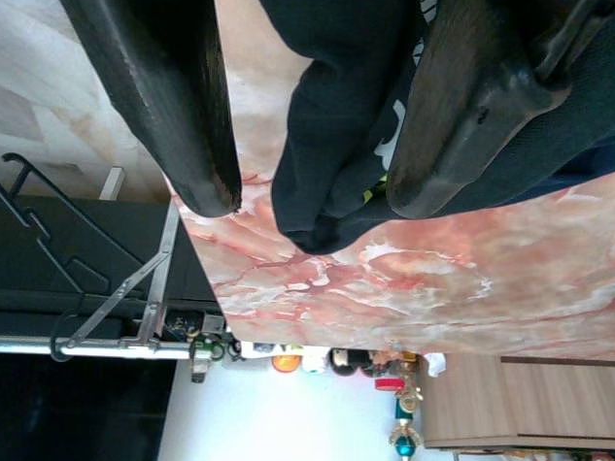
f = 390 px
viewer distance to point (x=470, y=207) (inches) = 9
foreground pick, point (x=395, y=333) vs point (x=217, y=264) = point (x=217, y=264)
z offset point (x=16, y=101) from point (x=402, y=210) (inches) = 44
